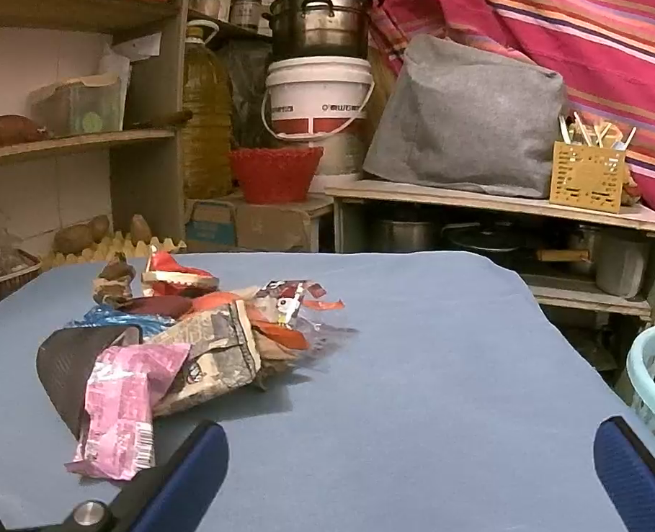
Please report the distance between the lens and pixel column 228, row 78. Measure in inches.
About 45.8 in

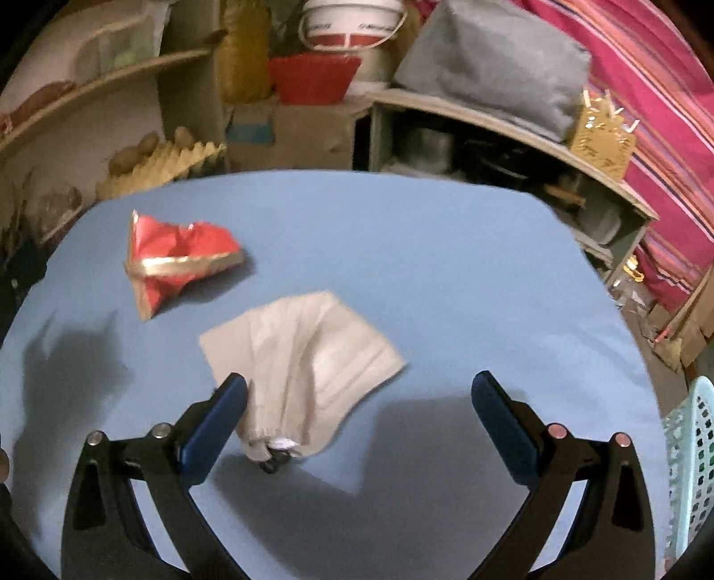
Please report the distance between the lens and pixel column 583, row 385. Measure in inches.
About 5.5 in

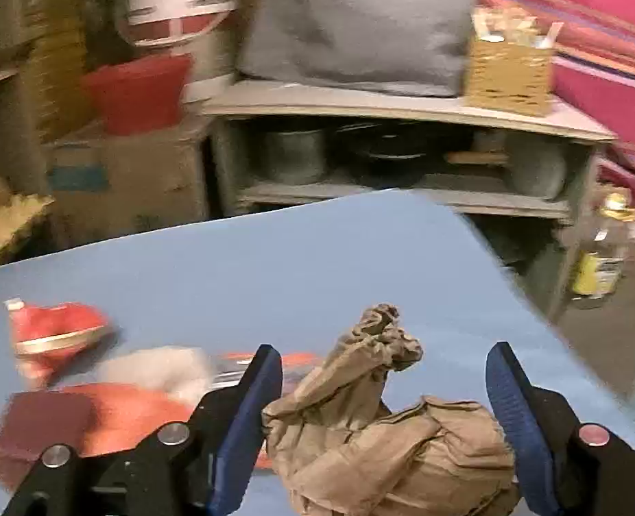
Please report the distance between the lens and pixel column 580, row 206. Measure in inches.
About 29.3 in

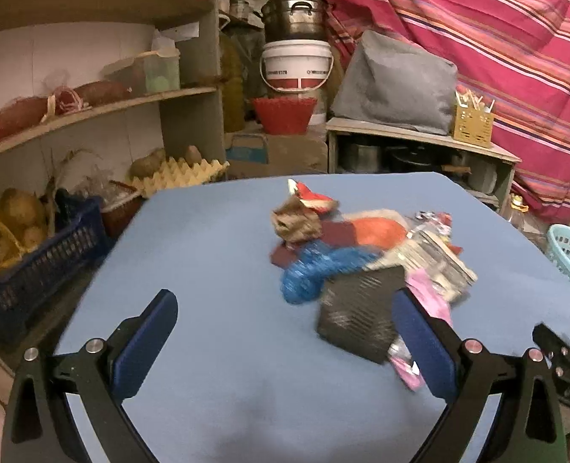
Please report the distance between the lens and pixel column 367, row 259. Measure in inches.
About 11.1 in

